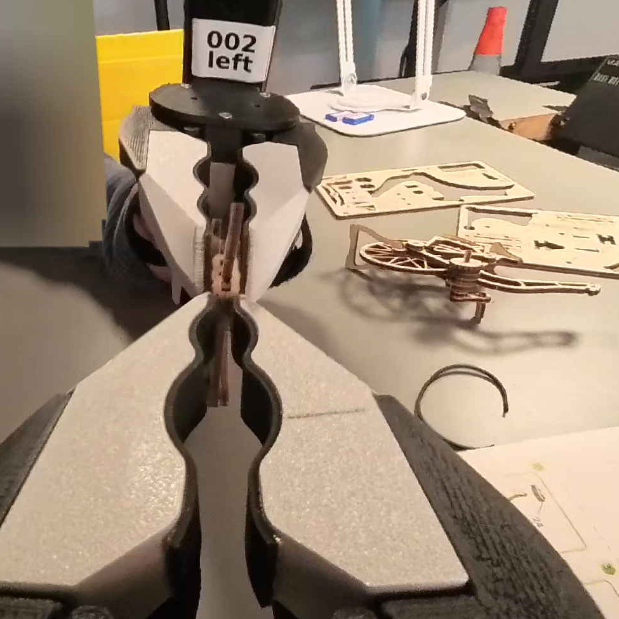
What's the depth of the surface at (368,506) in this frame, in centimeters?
7.5

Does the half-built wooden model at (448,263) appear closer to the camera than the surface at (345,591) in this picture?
Nope.

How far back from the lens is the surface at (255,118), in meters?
0.238

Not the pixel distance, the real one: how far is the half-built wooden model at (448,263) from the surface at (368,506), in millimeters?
247

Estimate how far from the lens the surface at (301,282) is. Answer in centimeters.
34.0

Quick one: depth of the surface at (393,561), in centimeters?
6.8

